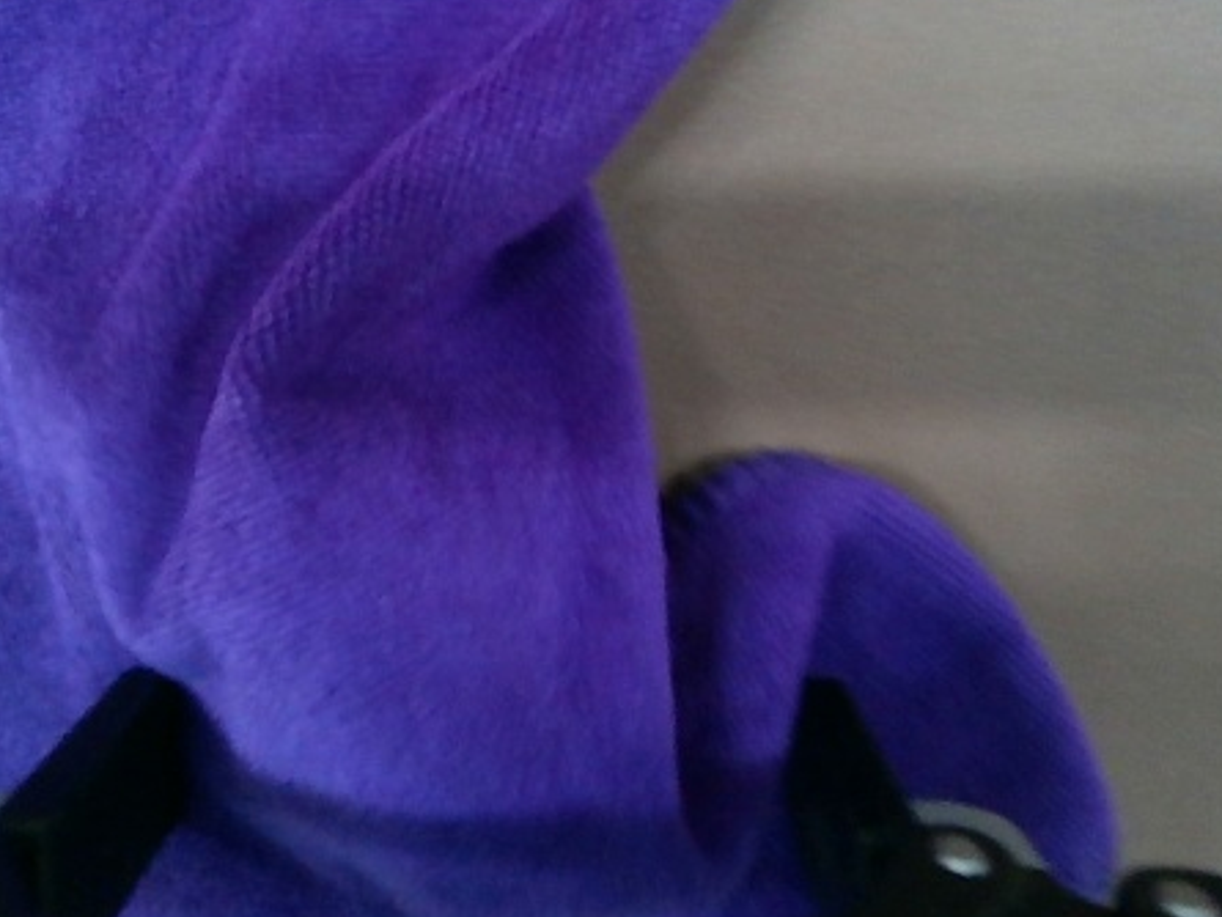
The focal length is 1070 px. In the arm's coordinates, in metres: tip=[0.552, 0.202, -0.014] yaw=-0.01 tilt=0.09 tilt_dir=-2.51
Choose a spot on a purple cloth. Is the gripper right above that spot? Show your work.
Purple cloth: at (256, 407)
Spot straight below the gripper: (494, 701)
Gap right in the image ~ -0.020 m
Gap up in the image ~ 0.057 m
Image right, in the arm's axes = (cos(yaw), sin(yaw)) = (cos(-0.01), sin(-0.01)) = (1.000, -0.010)
Image up, in the arm's axes = (-sin(yaw), cos(yaw)) = (0.010, 1.000)
Move = gap right * image right + gap up * image up = -0.020 * (1.000, -0.010) + 0.057 * (0.010, 1.000) = (-0.019, 0.057) m
New position = tip + move = (0.552, 0.202) + (-0.019, 0.057) = (0.533, 0.259) m
Length of the move = sqrt((-0.019)**2 + 0.057**2) = 0.060 m
Lined up (within 0.02 m)? 0.060 >= 0.02, so no
